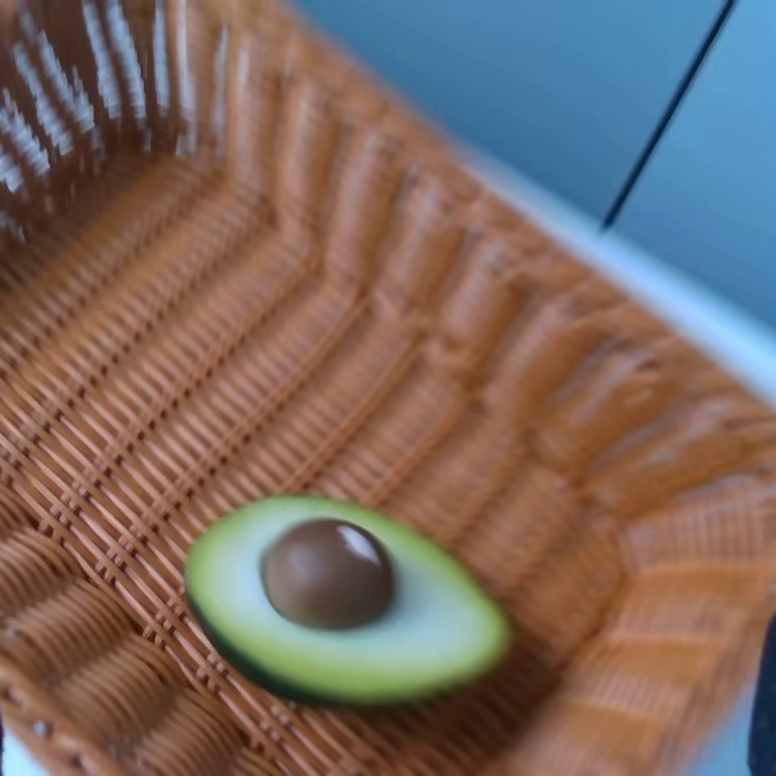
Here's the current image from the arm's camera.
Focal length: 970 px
- Give the depth of the avocado relative to the camera.
- about 263 millimetres
- What's the distance from my viewpoint to the basket?
- about 344 millimetres
